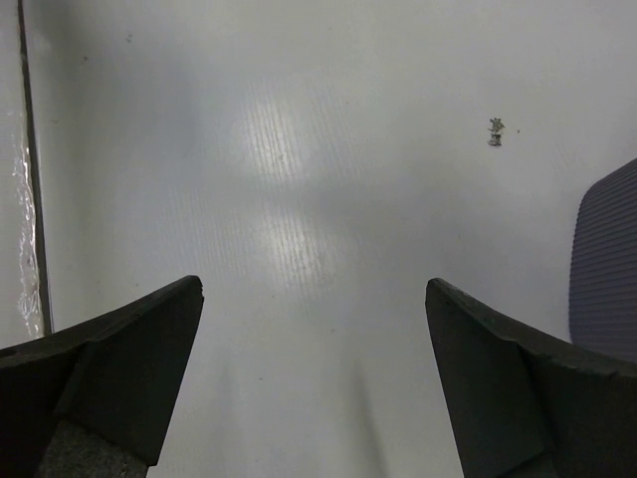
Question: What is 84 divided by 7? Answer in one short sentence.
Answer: 84 divided by 7 is 12.

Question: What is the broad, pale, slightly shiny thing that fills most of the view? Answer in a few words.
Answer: a flat, whitish surface

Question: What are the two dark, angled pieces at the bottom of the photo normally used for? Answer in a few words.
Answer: gripping and holding objects

Question: What's the camera depth reading for pixel (317,459), in cm? Just the number.
Answer: 27.2

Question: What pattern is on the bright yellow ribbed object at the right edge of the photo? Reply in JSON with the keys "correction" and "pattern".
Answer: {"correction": "The ribbed object at the right edge is dark grey, not bright yellow.", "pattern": "fine parallel ridges"}

Question: Let me know the depth of the spot at (609,269). Report lengths in cm. Just the number.
Answer: 28.4

